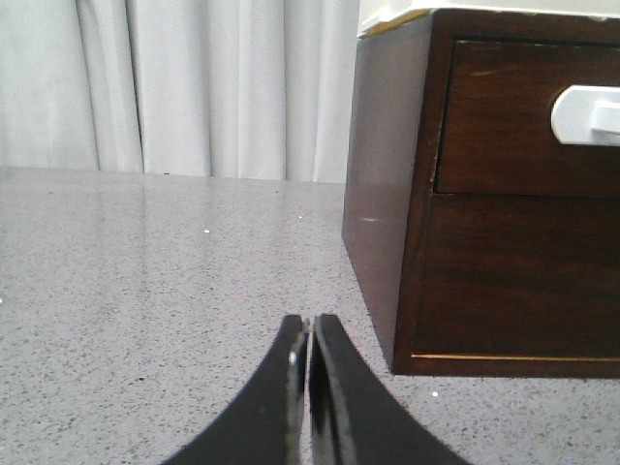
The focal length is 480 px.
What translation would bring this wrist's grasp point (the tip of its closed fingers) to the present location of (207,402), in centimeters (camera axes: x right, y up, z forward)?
(-5.6, -7.1, 14.7)

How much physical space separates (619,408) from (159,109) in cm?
66.1

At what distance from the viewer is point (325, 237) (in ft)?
1.718

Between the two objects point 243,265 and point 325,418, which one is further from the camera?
point 243,265

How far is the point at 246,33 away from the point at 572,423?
60.1 cm

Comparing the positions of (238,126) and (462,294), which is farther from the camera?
(238,126)

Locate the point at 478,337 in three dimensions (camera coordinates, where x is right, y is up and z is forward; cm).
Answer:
(10.1, -7.5, 29.0)

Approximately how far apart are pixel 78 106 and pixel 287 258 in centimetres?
47.1

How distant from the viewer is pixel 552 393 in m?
0.285

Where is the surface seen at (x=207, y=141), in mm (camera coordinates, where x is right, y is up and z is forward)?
(-161, 111, 747)

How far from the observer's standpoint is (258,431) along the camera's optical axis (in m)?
0.068

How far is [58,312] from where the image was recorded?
34.6 centimetres

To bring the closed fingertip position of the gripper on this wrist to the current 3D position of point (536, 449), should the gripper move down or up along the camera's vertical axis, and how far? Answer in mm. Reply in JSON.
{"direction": "down", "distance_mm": 86}

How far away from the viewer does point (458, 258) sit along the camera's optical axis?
0.901 feet

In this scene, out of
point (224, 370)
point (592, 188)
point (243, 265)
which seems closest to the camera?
point (592, 188)

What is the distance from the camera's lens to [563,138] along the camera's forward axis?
25.5cm

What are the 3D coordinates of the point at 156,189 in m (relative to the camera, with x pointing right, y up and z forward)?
(-0.217, 0.034, 0.674)

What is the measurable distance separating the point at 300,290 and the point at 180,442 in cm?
17.8

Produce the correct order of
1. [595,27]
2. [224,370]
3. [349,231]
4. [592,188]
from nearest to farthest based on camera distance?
[595,27], [592,188], [224,370], [349,231]

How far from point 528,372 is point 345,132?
1.620 ft

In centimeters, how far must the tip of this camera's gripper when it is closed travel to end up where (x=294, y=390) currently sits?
3.6

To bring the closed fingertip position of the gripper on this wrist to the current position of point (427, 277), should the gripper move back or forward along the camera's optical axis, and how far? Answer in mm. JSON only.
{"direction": "forward", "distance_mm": 161}

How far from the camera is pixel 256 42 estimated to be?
0.681 metres

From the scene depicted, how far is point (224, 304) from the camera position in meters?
0.368

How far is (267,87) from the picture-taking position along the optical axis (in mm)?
706

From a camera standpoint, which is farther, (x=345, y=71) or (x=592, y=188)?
(x=345, y=71)

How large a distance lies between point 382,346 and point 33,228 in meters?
0.395
